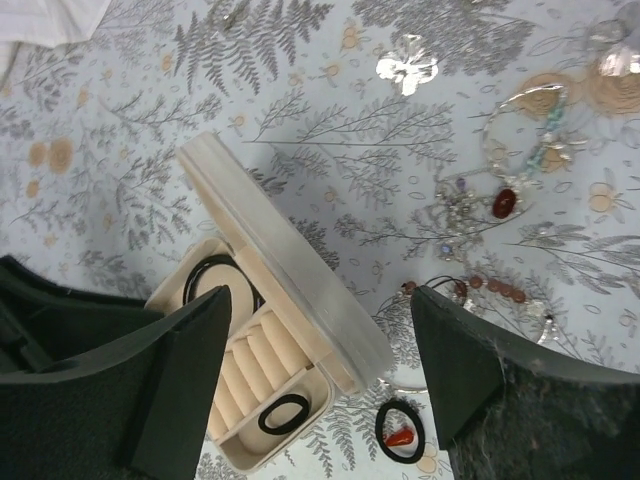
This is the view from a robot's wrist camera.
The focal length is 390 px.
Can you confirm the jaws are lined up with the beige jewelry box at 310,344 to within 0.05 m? no
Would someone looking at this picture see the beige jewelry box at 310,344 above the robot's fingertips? no
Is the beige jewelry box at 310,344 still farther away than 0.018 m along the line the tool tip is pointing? yes
